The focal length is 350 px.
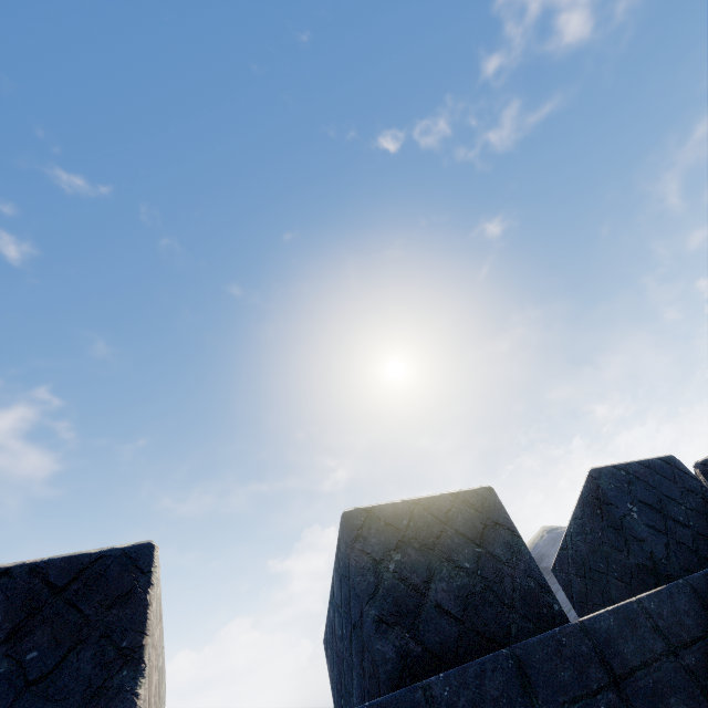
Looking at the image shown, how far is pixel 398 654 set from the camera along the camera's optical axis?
1.95 m

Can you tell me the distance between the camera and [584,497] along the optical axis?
11.4 ft

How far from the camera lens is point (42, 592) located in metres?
1.75

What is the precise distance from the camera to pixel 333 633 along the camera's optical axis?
262cm

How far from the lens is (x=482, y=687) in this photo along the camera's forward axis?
1.71 metres

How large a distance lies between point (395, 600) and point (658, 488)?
303 cm

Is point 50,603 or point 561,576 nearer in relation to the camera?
point 50,603

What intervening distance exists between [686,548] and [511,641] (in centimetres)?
205

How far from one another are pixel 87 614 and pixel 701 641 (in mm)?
3477

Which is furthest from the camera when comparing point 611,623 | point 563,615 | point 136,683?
point 563,615

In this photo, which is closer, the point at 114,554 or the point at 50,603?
the point at 50,603

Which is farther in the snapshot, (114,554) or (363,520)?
(363,520)

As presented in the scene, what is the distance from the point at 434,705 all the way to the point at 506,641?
2.51 feet

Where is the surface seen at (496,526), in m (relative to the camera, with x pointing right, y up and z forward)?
(1.08, -1.31, 2.69)

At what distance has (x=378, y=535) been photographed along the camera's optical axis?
7.89 ft

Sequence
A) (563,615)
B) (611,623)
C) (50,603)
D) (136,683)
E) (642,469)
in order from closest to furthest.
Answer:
(136,683) → (50,603) → (611,623) → (563,615) → (642,469)

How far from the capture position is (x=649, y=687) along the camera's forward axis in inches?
74.5

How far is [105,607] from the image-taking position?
177 cm

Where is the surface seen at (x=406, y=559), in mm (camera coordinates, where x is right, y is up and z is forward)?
(347, -1355, 2338)

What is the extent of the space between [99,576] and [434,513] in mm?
2083

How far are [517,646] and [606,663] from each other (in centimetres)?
53

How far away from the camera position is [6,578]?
175 cm

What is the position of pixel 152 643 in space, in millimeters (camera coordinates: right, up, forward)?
(-1044, -1496, 1831)
